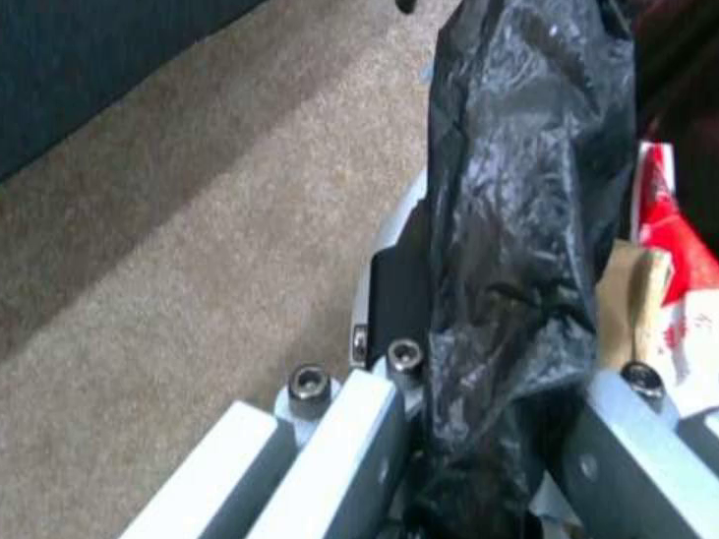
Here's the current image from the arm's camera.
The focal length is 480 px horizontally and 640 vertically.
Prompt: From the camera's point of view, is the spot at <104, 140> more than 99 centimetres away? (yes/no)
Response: no

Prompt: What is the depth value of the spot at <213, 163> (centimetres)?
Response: approximately 47.9 centimetres

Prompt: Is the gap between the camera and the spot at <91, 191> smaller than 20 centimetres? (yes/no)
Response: no

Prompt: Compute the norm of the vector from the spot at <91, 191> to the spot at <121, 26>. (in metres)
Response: approximately 0.242 metres

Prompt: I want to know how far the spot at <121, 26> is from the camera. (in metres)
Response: approximately 0.235 metres

